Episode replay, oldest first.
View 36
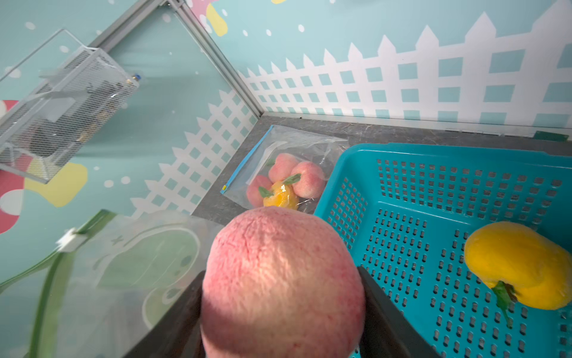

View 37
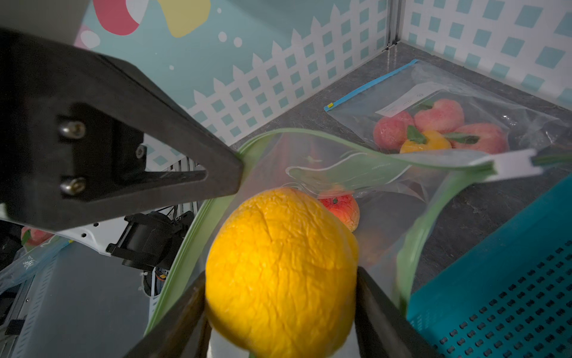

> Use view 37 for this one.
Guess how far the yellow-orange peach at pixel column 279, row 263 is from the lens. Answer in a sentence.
The yellow-orange peach at pixel column 279, row 263 lies at roughly 0.072 meters from the camera.
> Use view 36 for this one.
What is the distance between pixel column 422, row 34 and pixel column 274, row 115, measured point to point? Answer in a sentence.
As the crow flies, pixel column 422, row 34 to pixel column 274, row 115 is 0.491 meters.
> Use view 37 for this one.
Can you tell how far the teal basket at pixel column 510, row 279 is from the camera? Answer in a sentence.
The picture puts the teal basket at pixel column 510, row 279 at a depth of 0.255 meters.
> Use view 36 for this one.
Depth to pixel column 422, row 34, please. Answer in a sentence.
From the lens, pixel column 422, row 34 is about 0.307 meters away.
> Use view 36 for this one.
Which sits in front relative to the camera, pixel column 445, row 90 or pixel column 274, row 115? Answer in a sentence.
Looking at pixel column 445, row 90 and pixel column 274, row 115, the camera sits closer to pixel column 445, row 90.
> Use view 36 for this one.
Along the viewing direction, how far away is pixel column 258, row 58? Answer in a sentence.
Looking through the camera, pixel column 258, row 58 is about 0.558 meters away.
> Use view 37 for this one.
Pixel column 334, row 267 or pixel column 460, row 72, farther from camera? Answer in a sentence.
Between pixel column 334, row 267 and pixel column 460, row 72, the object deeper in the scene is pixel column 460, row 72.
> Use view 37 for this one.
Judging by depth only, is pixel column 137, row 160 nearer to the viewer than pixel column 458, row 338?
yes
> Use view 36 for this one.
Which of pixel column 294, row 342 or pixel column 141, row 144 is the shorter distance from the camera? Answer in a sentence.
Of the two, pixel column 294, row 342 and pixel column 141, row 144, the one nearest the camera is pixel column 294, row 342.
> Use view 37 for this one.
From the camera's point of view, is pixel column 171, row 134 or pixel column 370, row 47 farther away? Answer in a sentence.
Comparing pixel column 370, row 47 with pixel column 171, row 134, the object at greater depth is pixel column 370, row 47.
